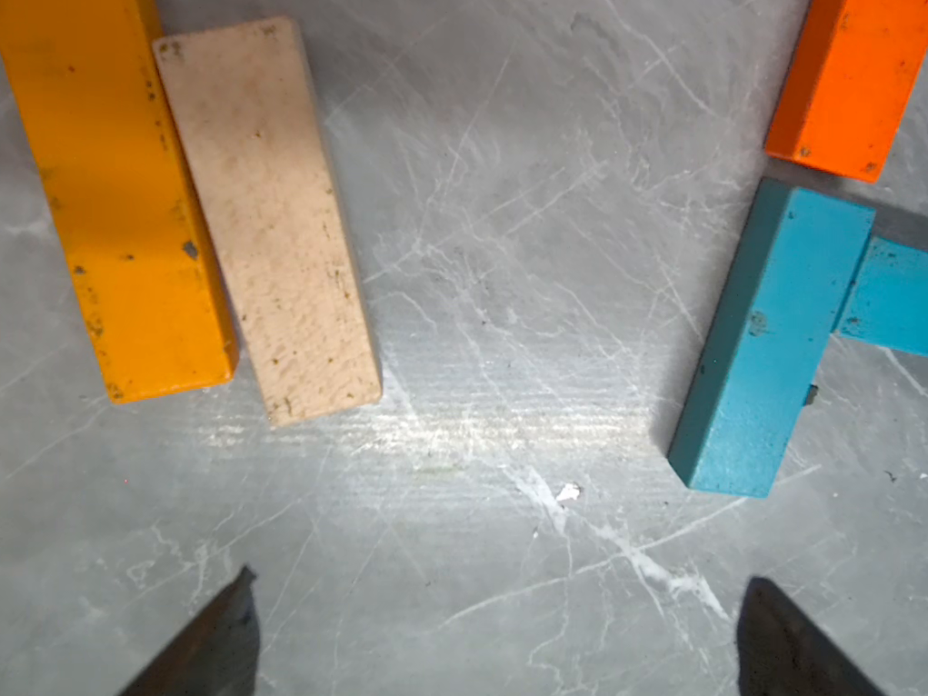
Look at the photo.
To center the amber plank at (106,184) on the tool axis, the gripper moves 86 millimetres to the left and 43 millimetres up.
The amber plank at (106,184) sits 116 millimetres from the gripper's fingertips.
